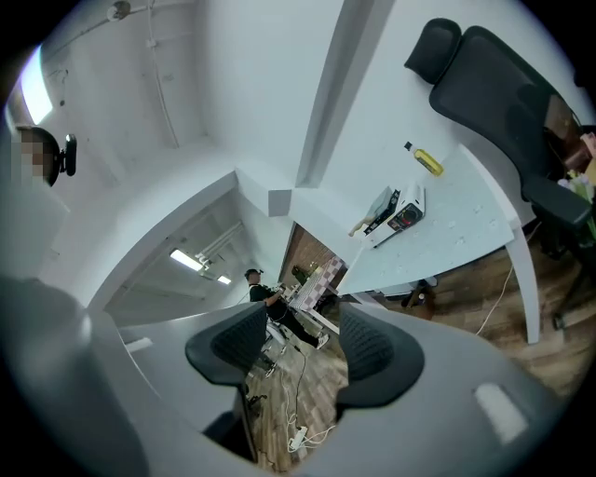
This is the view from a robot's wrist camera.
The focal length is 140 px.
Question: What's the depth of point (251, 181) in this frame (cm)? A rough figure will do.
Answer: 118

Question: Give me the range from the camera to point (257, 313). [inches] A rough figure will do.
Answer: 3

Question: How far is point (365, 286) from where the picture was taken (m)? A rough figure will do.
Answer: 0.49

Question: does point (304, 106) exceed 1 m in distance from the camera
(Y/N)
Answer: N

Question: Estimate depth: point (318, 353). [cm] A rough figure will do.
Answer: 170

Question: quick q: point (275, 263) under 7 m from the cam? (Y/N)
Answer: Y

